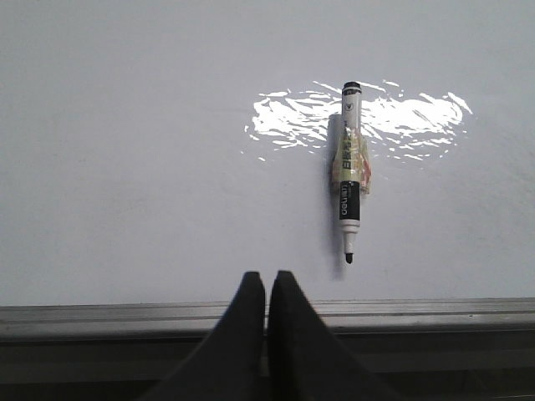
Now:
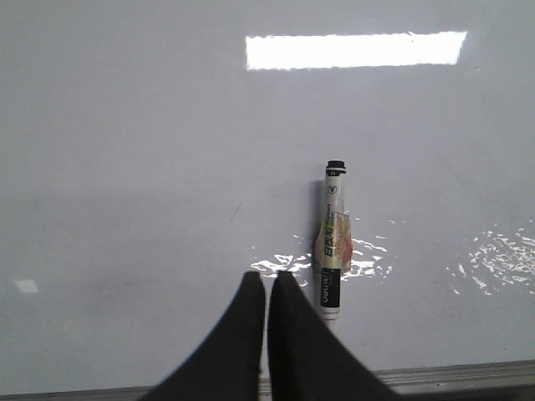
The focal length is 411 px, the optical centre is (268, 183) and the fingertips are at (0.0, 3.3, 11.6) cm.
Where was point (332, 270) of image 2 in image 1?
[351, 183]
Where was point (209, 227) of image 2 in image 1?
[224, 150]
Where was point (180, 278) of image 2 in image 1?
[193, 197]
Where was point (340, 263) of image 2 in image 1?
[359, 178]
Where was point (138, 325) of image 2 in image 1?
[146, 241]
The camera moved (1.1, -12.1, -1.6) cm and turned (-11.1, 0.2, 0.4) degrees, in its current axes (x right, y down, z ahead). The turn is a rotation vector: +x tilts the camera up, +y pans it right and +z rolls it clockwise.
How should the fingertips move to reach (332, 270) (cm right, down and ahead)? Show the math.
Same point in image 1: (351, 183)
Lens distortion: small
With the camera's turn undone = (351, 183) rotated by (11.1, -0.2, -0.4) degrees = (351, 102)
Disparity in y = 102 - 270 = -168 px
Pixels from centre = 102 - 183 = -81 px
Depth = (focal length × move down - pixels from centre × move ahead) / disparity = (411 × (-12.1) - (-81) × (-1.6)) / (-168) = (-4973.1 - 129.6) / (-168) = -5102.7 / (-168) = 30.4 cm
Right of the camera = (x - centre x) × depth / focal length = (332 - 268) × 30.4 / 411 = 4.7 cm
Down from the camera = (y - centre y) × depth / focal length = (270 - 183) × 30.4 / 411 = 6.4 cm
Offset = (right, down, depth) - fingertips = (4.7, 6.4, 30.4) - (0.0, 3.3, 11.6) = (4.7, 3.1, 18.8) cm
Between the fingers? no
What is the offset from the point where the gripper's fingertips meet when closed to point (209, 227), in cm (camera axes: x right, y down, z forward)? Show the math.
Same point in image 1: (224, 150)
Lens distortion: small
With the camera's turn undone = (224, 150) rotated by (11.1, -0.2, -0.4) degrees = (220, 68)
Disparity in y = 68 - 227 = -159 px
Pixels from centre = 68 - 183 = -115 px
Depth = (focal length × move down - pixels from centre × move ahead) / disparity = (411 × (-12.1) - (-115) × (-1.6)) / (-159) = (-4973.1 - 184) / (-159) = -5157.1 / (-159) = 32.4 cm
Right of the camera = (x - centre x) × depth / focal length = (209 - 268) × 32.4 / 411 = -4.7 cm
Down from the camera = (y - centre y) × depth / focal length = (227 - 183) × 32.4 / 411 = 3.5 cm
Offset = (right, down, depth) - fingertips = (-4.7, 3.5, 32.4) - (0.0, 3.3, 11.6) = (-4.7, 0.2, 20.8) cm
Between the fingers? no
